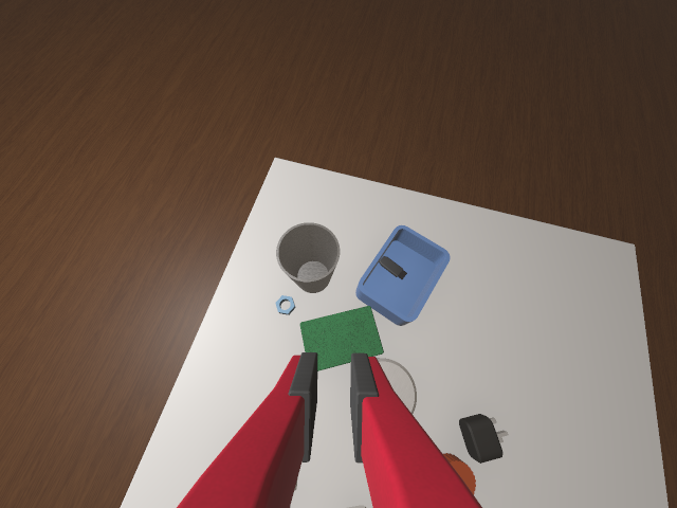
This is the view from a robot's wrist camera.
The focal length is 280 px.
depth from camera for the plug @ (392, 267)
No need to be exact. Reply in plain English.
Estimated at 444 millimeters.
Compared with the point at (246, 23), is the cup @ (308, 255) closer to the camera? (yes/no)
yes
Find the distance between the nut @ (281, 301) and the camera. No need to be exact. Reply in plain English.
Maybe 421 millimeters.
How much more depth does the tray @ (408, 288) have than the sponge @ (342, 337)? No need to be exact. Reply in plain English.
Roughly 63 millimeters farther from the camera.
How far does the camera sit from the point at (409, 179)? No need to be exact. Reply in plain English.
1282 millimeters, roughly.
What's the length of the vector from the nut @ (281, 301) to the tray @ (408, 288)? No need to be exact. Reply in plain English.
Around 200 millimeters, point to point.
